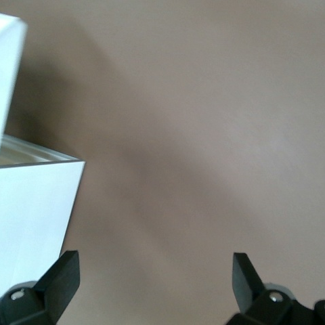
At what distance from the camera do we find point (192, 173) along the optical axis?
0.50 metres

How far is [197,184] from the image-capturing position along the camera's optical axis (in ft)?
1.64

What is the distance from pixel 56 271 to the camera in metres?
0.13

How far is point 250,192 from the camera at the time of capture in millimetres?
478

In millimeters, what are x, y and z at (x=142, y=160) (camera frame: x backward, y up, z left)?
(-524, 5, 40)

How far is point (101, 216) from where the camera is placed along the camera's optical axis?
0.55 m

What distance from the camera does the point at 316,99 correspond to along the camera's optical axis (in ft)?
1.44

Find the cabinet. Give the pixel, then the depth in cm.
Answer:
(11,223), 40.7 cm

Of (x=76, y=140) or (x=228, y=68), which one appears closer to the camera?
(x=228, y=68)

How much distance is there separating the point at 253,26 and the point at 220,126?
18.7cm

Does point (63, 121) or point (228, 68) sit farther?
point (63, 121)

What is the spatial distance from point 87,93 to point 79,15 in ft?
0.52

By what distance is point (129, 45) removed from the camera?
51.5 centimetres

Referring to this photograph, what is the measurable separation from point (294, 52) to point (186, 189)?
1.022 feet

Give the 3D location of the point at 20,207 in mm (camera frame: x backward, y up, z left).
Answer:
(-413, -70, 219)

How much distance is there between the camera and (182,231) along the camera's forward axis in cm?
51.4

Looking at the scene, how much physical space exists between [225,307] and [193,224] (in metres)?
0.18
